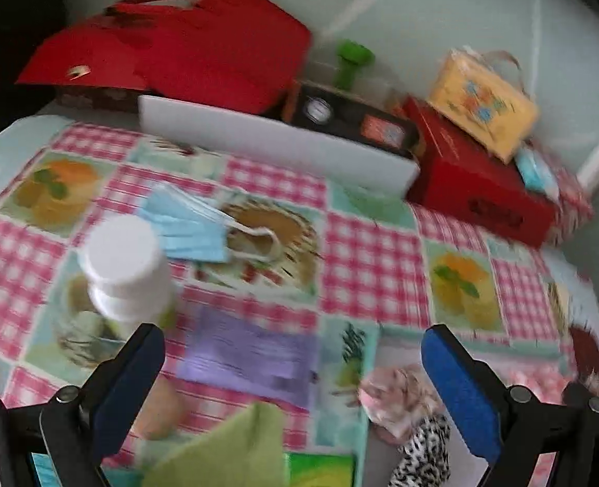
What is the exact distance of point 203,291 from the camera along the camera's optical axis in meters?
0.267

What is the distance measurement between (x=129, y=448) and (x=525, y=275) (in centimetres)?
52.6

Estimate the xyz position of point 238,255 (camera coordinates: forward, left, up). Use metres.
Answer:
(0.299, 0.058, -0.011)

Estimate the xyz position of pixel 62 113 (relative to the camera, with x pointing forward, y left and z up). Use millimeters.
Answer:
(480, 485, 265)

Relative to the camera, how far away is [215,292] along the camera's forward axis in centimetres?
27.0

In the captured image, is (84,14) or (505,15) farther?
(84,14)

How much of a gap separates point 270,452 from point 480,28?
2.563ft

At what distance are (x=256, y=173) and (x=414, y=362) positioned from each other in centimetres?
26.9

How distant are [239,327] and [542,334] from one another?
400 millimetres

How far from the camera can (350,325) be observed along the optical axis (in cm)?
28.3

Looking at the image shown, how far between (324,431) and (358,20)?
678mm

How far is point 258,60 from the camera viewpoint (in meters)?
0.382

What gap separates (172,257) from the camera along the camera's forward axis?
275 mm

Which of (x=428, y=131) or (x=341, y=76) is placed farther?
(x=341, y=76)

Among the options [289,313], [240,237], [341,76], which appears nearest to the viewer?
[289,313]

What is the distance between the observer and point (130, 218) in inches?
6.80

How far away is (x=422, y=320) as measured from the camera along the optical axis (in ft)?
0.998

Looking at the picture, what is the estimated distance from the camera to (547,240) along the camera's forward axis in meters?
0.627

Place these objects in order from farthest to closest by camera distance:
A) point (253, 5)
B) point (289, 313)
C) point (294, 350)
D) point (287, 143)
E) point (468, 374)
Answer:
1. point (253, 5)
2. point (287, 143)
3. point (289, 313)
4. point (294, 350)
5. point (468, 374)

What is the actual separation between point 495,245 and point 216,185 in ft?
1.313

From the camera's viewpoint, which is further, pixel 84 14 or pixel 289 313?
pixel 84 14

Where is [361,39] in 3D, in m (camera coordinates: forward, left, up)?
(0.554, -0.132, 0.420)

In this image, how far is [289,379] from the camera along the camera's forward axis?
225 mm
